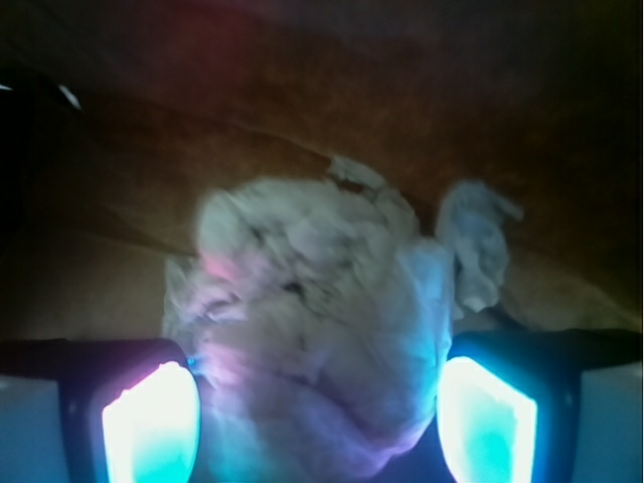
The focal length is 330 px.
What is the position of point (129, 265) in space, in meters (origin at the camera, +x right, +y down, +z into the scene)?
(-0.040, 0.004, 0.073)

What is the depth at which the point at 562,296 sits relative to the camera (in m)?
0.068

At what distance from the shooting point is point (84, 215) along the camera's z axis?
0.071 meters

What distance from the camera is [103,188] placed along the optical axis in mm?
70

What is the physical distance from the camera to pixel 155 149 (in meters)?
0.070

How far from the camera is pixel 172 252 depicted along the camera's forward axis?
0.075m

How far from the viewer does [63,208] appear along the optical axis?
0.069 m

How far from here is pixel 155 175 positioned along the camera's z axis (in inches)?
2.82

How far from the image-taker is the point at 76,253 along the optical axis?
0.230ft

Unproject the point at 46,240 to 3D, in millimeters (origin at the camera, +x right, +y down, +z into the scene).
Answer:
(-56, -1, 68)

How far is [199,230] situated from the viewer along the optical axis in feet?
0.241

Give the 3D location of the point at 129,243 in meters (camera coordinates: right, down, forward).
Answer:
(-0.040, -0.001, 0.074)
